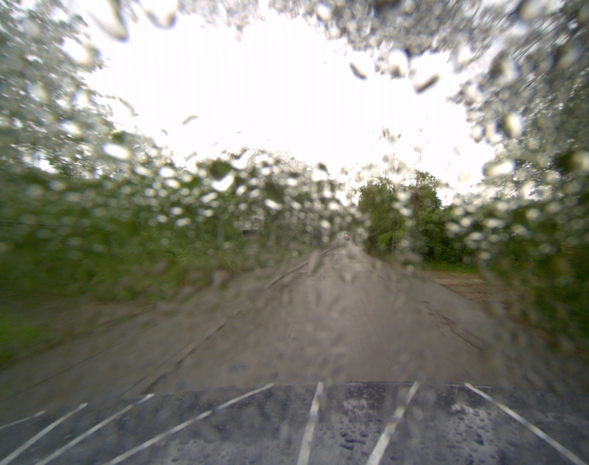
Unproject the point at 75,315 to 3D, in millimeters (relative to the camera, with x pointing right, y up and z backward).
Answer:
(-4151, -1596, -5889)

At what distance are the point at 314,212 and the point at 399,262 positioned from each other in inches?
829

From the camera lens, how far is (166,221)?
10933mm

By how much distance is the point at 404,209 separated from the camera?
20.0 meters

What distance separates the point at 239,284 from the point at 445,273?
8.87 meters

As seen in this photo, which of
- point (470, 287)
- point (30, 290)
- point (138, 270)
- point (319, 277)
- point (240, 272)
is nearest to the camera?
point (30, 290)

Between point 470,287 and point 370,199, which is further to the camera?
point 370,199

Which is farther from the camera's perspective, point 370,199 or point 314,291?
point 370,199

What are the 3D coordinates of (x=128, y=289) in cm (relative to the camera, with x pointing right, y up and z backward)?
(-374, -130, -689)

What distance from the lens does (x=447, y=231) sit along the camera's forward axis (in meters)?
13.4

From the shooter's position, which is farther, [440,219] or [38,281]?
[440,219]

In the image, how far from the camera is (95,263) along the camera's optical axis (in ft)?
24.4

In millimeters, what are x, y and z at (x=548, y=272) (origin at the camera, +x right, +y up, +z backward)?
(3447, -542, -3509)

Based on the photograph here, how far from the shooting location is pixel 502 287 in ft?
28.3

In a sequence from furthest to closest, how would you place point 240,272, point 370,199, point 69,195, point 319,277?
point 370,199 → point 69,195 → point 319,277 → point 240,272

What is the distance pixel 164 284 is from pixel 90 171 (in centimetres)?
909

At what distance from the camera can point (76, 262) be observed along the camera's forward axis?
23.4ft

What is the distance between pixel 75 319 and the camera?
5.57 metres

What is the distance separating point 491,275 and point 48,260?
14908mm

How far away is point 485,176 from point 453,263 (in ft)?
16.9

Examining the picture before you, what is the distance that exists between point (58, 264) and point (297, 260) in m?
13.0

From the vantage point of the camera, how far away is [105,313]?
609 cm

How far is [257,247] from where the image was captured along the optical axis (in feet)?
52.7
